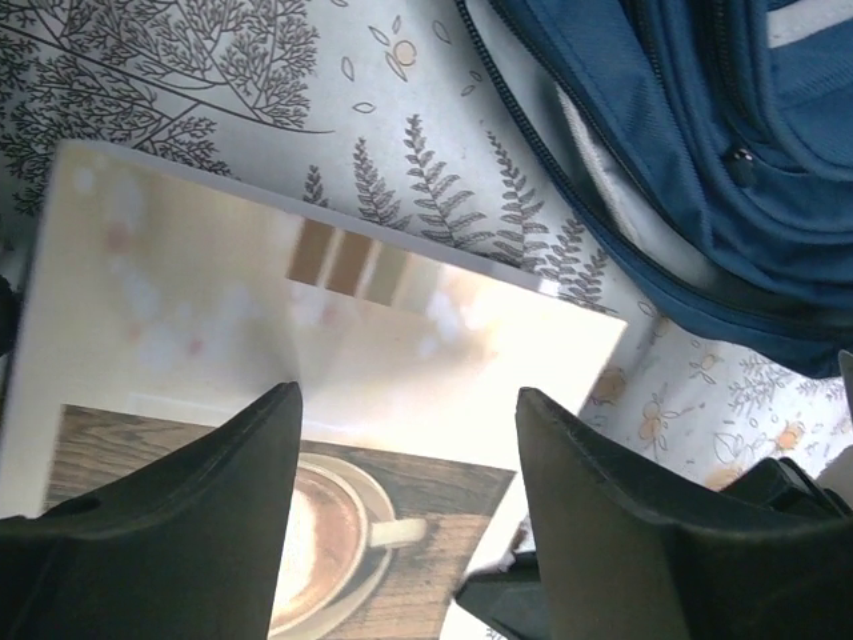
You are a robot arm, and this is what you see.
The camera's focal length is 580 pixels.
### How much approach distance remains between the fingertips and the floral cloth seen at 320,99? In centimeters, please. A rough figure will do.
Approx. 8 cm.

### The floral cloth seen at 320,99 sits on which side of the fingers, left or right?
Left.

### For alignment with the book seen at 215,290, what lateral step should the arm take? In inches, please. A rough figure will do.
I'd say 2 in left.

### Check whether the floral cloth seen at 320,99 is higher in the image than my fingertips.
Yes.

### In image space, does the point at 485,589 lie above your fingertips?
No.

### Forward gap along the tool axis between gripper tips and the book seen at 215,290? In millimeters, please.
About 15 mm, forward only.

